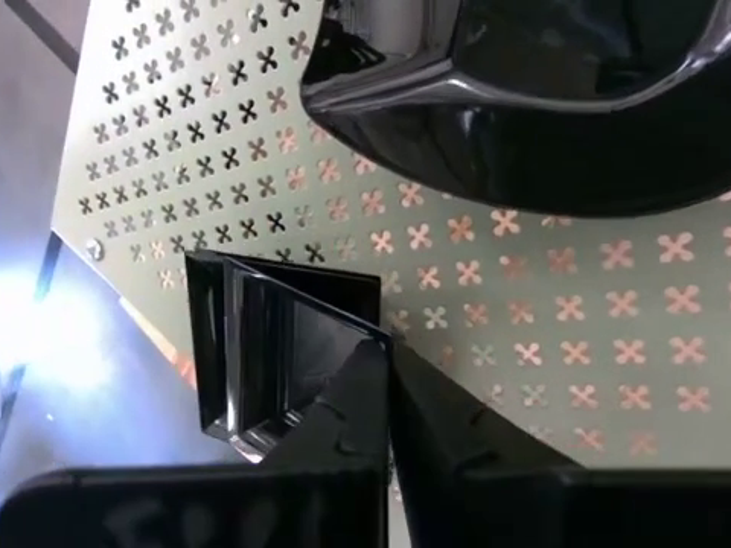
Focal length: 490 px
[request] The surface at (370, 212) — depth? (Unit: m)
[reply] 0.136 m.
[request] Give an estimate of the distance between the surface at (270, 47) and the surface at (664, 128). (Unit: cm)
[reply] 10.3 cm.
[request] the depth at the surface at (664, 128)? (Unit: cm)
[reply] 8.2 cm.
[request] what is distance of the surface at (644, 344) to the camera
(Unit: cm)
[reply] 11.0 cm.
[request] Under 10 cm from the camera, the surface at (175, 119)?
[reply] No.
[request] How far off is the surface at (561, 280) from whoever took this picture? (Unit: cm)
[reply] 11.5 cm.
